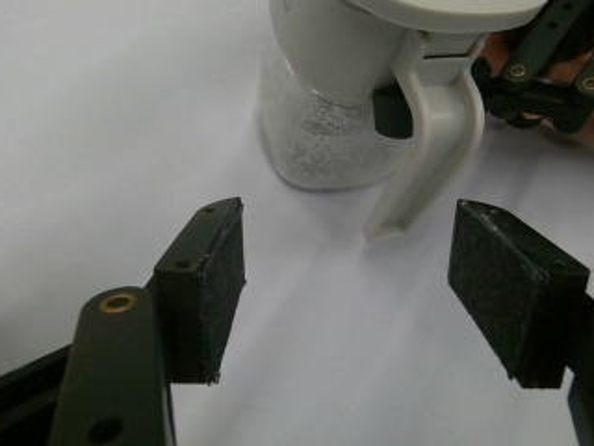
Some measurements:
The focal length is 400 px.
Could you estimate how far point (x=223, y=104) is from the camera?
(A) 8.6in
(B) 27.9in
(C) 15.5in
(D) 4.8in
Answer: A
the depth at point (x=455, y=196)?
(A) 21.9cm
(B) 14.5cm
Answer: A
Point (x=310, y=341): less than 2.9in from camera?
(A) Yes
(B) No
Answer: B
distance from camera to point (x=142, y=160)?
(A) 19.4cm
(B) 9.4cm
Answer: A
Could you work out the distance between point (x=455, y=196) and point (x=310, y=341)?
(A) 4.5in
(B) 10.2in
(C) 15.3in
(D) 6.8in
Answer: A
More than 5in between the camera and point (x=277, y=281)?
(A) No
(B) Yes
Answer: B
